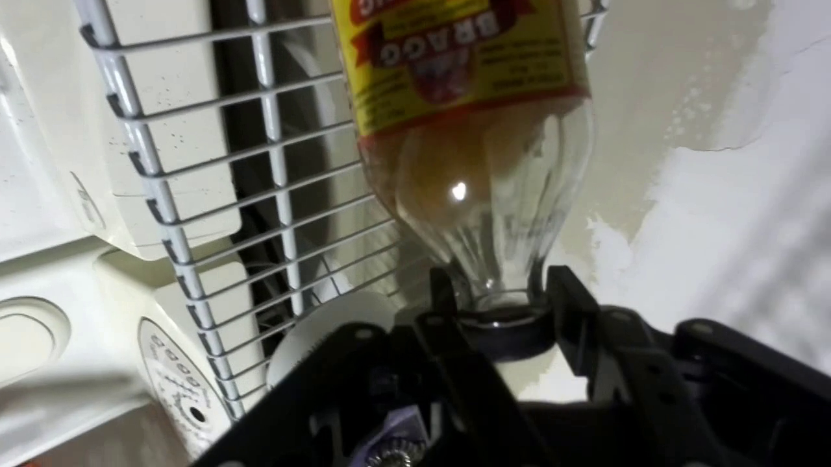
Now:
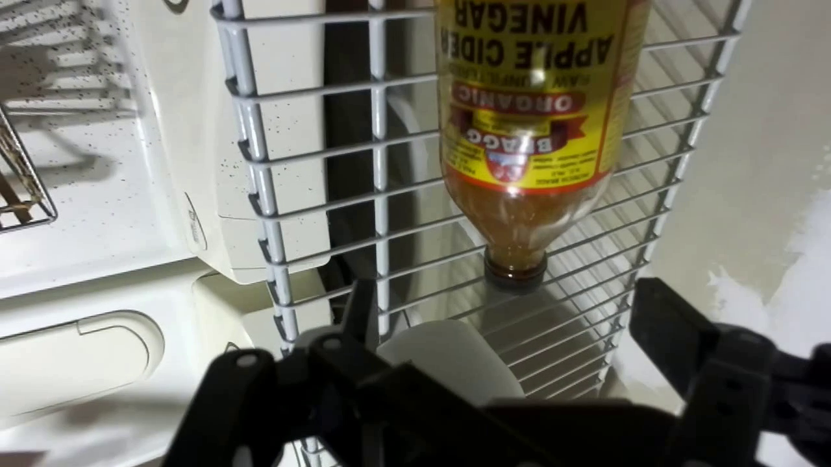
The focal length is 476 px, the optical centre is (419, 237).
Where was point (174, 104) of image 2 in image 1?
[42, 77]
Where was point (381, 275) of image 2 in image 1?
[289, 259]
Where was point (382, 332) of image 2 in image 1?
[296, 312]
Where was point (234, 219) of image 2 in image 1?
[130, 197]
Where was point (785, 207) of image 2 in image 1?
[643, 163]
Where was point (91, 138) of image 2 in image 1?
out of view
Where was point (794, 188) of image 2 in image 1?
[650, 146]
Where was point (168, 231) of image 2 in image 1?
[57, 212]
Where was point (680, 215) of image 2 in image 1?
hidden
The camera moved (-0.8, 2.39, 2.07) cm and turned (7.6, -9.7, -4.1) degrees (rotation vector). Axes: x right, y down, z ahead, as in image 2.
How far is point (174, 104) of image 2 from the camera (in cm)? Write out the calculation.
Same point in image 1: (42, 77)
Lens distortion: small
Corrected for the turn = (42, 77) rotated by (-7.6, 9.7, 4.1) degrees = (177, 137)
Shift in y = 137 - 104 = 33 px
Pixels from centre = 137 - 237 = -100 px
Depth = (focal length * move down - pixels from centre * move ahead) / shift = (476 * 2.39 - (-100) * 2.07) / 33 = (1137.64 - (-207)) / 33 = 1344.64 / 33 = 40.7 cm
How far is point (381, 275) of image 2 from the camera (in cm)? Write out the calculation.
Same point in image 1: (289, 259)
Lens distortion: small
Corrected for the turn = (289, 259) rotated by (-7.6, 9.7, 4.1) degrees = (368, 315)
Shift in y = 315 - 275 = 40 px
Pixels from centre = 315 - 237 = 78 px
Depth = (focal length * move down - pixels from centre * move ahead) / shift = (476 * 2.39 - 78 * 2.07) / 40 = (1137.64 - 161.46) / 40 = 976.18 / 40 = 24.4 cm
